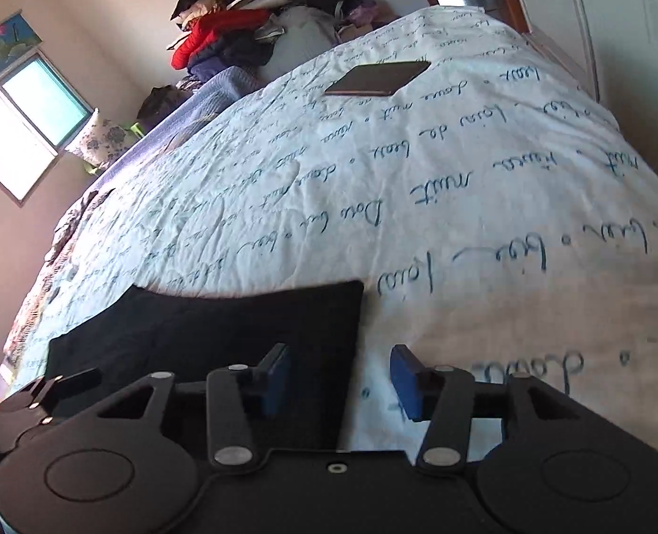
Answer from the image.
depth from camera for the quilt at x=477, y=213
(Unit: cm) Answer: 18.7
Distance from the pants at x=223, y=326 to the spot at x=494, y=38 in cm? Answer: 40.0
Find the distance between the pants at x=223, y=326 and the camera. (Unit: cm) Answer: 24.2
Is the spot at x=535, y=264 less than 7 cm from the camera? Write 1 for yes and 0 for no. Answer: 0
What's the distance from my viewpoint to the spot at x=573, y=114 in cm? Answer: 19.0
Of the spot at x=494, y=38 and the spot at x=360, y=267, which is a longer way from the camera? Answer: spot at x=494, y=38
